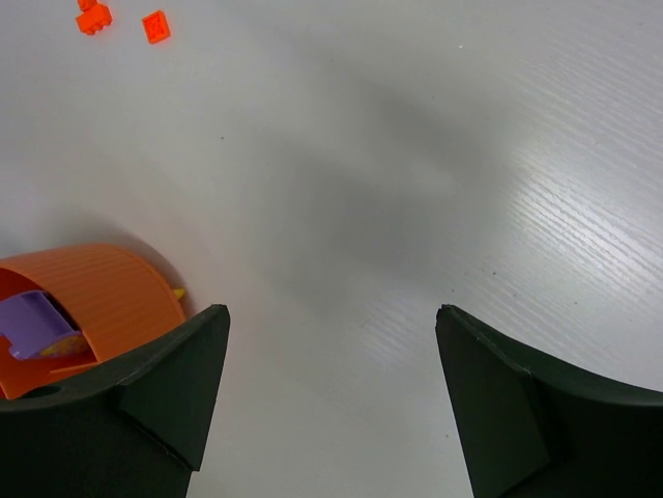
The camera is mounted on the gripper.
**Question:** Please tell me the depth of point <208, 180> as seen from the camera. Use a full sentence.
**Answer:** From the lens, point <208, 180> is about 28.9 centimetres away.

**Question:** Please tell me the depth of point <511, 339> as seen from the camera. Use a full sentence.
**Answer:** From the lens, point <511, 339> is about 10.6 centimetres away.

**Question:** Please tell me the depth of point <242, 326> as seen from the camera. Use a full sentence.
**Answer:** From the lens, point <242, 326> is about 30.7 centimetres away.

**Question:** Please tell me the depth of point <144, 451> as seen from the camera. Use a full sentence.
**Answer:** From the lens, point <144, 451> is about 8.4 centimetres away.

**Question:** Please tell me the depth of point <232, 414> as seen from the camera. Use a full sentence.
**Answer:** From the lens, point <232, 414> is about 32.8 centimetres away.

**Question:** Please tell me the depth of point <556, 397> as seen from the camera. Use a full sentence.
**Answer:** From the lens, point <556, 397> is about 7.0 centimetres away.

